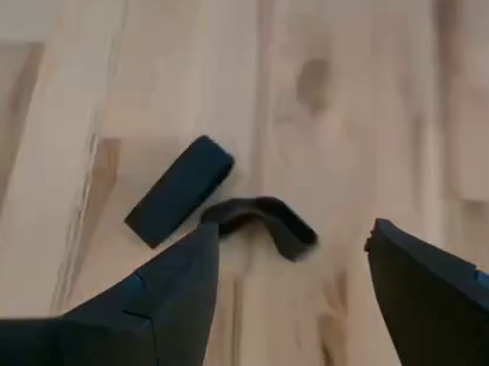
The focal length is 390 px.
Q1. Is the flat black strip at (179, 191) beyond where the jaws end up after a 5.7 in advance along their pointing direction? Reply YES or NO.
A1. NO

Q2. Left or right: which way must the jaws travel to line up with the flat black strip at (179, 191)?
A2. With the gripper as reference, the flat black strip at (179, 191) sits to the left.

